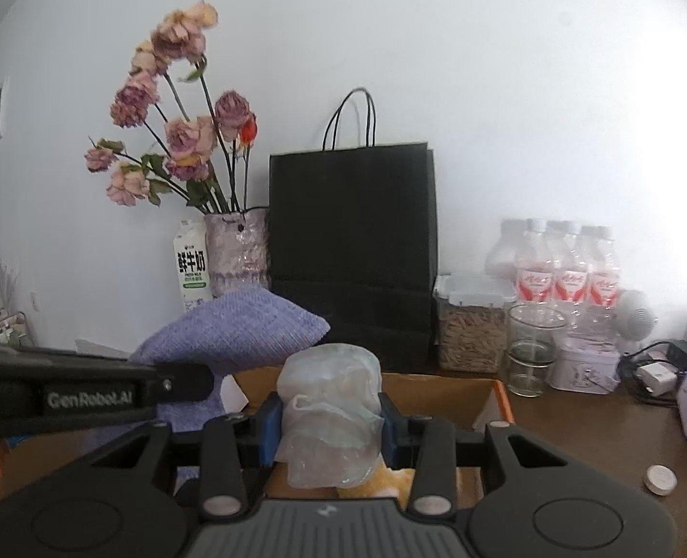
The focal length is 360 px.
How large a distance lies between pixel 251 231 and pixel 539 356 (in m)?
0.481

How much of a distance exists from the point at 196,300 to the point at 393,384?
45.0 cm

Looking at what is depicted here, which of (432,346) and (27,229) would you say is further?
(27,229)

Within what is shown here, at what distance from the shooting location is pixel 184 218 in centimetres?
74.5

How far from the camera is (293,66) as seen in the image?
57.3 cm

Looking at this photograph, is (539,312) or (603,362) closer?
(603,362)

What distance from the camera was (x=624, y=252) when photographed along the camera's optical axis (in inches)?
18.21

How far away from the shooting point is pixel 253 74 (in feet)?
1.968

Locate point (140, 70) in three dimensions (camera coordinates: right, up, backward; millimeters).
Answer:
(-307, 336, -422)

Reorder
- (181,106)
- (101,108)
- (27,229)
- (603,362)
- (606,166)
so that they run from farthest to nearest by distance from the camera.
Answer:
(27,229), (101,108), (181,106), (606,166), (603,362)

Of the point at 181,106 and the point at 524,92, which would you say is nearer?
the point at 524,92

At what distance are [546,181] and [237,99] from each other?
1.578ft

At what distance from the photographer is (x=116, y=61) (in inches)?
28.06

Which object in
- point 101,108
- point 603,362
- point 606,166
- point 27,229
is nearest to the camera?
point 603,362

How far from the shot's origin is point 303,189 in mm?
528

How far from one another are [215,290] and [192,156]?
0.244 meters

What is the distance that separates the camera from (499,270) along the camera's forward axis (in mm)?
545

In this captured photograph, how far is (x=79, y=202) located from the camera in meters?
0.882

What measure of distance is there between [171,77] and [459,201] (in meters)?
0.670

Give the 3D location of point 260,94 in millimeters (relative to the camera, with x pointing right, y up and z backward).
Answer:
(-152, 355, -607)

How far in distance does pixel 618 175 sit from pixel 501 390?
1.397ft

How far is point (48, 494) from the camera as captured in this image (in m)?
0.041

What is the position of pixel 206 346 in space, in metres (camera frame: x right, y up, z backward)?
(-0.071, -0.034, -0.175)
